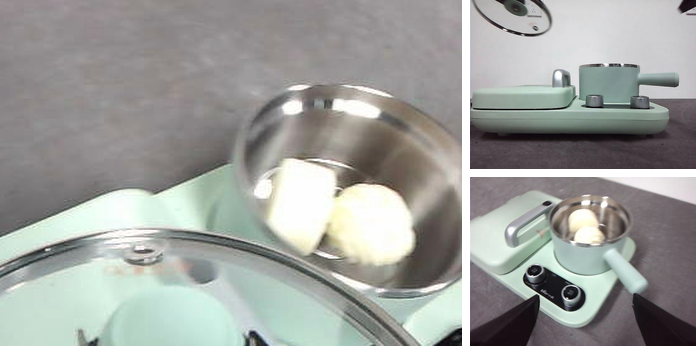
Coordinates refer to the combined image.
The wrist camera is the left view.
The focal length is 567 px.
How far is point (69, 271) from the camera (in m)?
0.173
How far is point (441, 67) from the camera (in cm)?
63.6
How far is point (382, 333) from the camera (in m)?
0.165
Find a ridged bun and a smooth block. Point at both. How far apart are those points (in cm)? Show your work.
Ridged bun: at (373, 223), depth ~ 35.4 cm
Smooth block: at (302, 200), depth ~ 34.8 cm
Gap across the image ~ 4.7 cm
Depth gap = 35.4 - 34.8 = 0.6 cm
Total distance = sqrt(gap across the image**2 + depth gap**2) = sqrt(4.7**2 + 0.6**2) = 4.7 cm
